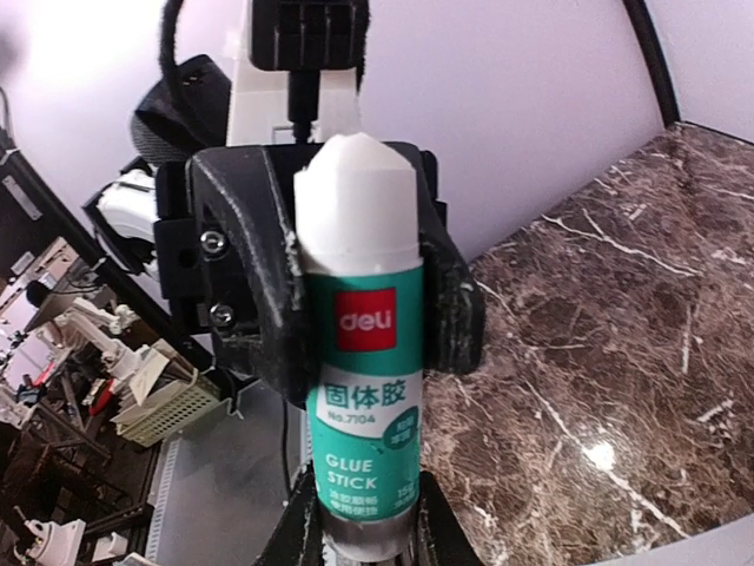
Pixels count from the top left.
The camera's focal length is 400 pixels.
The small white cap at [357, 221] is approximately 20 mm in width.
